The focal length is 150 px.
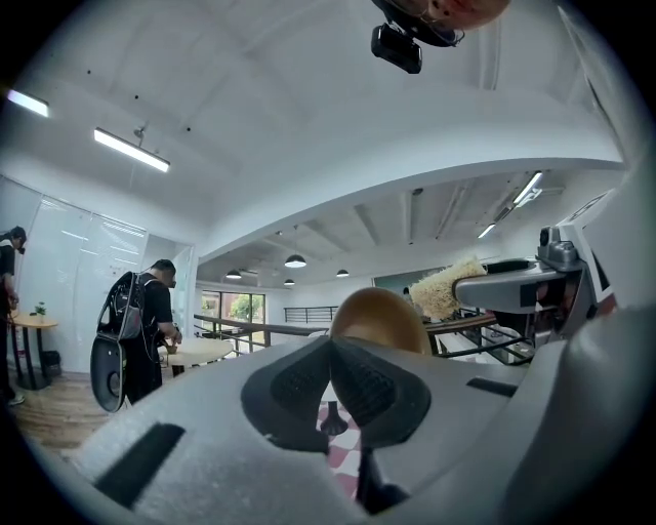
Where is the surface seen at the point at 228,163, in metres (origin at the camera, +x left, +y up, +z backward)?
(1.823, 1.767, -2.289)

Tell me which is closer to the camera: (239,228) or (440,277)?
(440,277)

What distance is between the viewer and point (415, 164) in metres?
1.096

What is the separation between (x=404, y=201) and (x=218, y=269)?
21.447ft

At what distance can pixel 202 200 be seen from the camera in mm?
2664

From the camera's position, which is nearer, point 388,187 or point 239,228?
point 388,187

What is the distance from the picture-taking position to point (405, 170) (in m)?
1.131

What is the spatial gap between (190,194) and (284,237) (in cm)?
318.0

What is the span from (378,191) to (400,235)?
5310 millimetres

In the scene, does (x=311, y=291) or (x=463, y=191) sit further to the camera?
(x=311, y=291)

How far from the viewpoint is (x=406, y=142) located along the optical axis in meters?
1.174

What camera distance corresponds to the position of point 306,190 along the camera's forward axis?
1600 mm

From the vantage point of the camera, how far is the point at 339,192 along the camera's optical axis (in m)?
1.390

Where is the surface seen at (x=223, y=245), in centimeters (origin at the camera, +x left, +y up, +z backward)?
(168.2, 22.5, -224.4)

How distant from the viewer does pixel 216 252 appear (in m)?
2.469

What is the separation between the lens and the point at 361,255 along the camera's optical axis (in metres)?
6.950

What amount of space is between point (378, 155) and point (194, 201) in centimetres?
347.3
